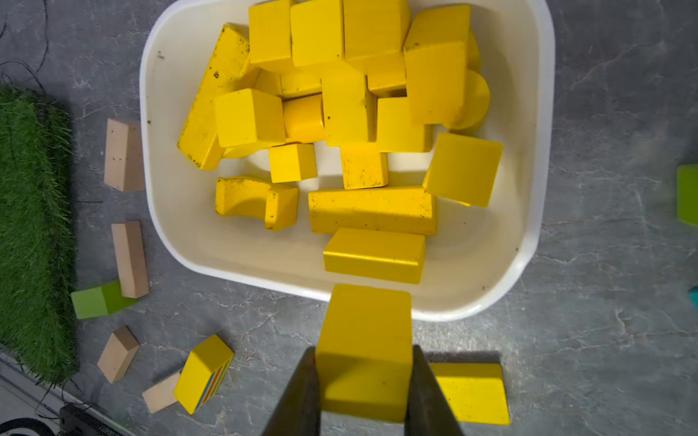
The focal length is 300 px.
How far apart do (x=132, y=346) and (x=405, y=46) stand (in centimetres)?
40.5

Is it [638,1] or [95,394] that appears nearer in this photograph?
[638,1]

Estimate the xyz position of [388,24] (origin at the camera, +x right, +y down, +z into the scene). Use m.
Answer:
(0.019, -0.087, 0.139)

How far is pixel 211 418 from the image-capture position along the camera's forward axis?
0.332 m

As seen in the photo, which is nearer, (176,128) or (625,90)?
(625,90)

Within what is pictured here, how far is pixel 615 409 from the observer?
0.186m

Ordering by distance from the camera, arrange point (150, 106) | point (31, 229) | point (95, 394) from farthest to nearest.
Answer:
point (95, 394) > point (31, 229) > point (150, 106)

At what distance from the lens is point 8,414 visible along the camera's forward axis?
51.6 cm

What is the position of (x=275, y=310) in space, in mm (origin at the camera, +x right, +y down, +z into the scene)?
(-65, 76, 275)

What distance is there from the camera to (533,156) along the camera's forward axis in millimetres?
125

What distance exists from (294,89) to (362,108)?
0.051 m

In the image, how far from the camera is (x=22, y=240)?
1.206ft

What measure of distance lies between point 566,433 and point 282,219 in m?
0.233

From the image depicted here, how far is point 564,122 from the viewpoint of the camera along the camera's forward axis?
17.0 cm

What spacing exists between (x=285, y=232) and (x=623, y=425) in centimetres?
25.2

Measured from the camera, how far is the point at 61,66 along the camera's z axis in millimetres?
335

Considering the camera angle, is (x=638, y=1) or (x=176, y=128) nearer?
(x=638, y=1)

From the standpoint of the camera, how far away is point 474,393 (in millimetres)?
203

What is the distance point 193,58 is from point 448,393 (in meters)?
0.283

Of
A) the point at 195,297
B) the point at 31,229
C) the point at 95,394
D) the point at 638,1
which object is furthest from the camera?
the point at 95,394

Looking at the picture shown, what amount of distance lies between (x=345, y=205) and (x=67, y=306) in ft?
1.340

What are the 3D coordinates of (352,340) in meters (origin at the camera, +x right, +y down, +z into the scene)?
(0.001, 0.032, 0.087)

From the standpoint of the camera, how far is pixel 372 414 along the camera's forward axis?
0.085 m
